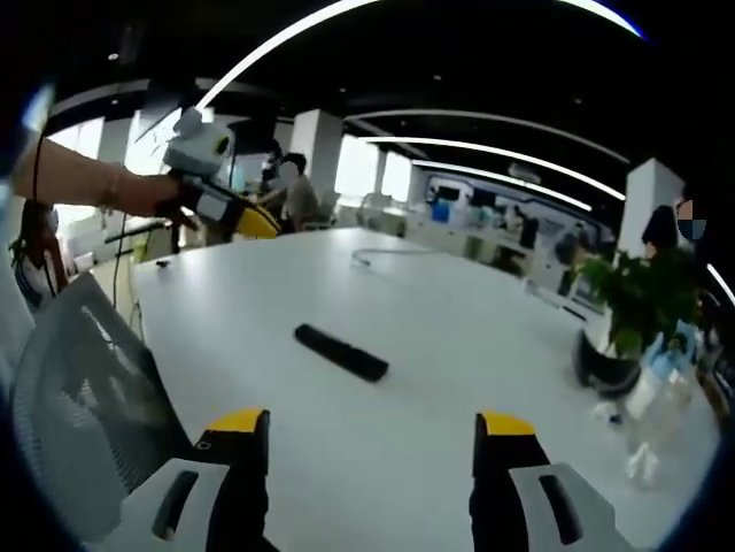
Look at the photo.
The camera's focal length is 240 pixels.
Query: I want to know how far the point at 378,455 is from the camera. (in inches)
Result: 7.9 inches
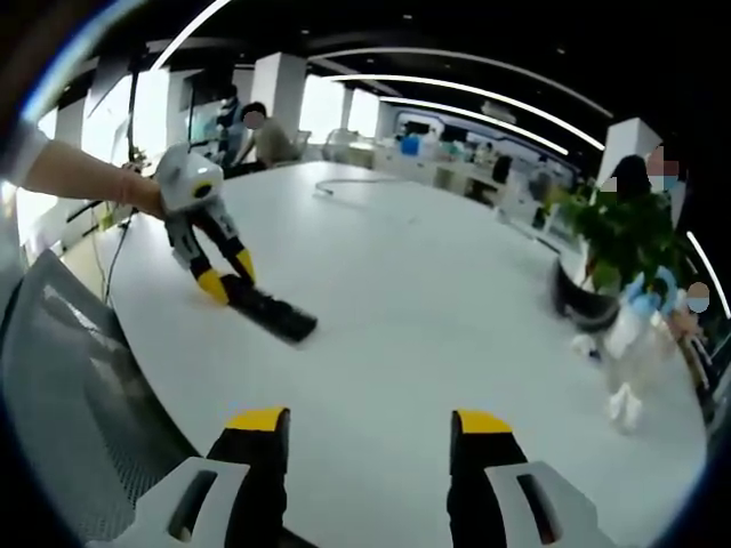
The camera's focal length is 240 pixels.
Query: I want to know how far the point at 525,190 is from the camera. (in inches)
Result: 93.0 inches
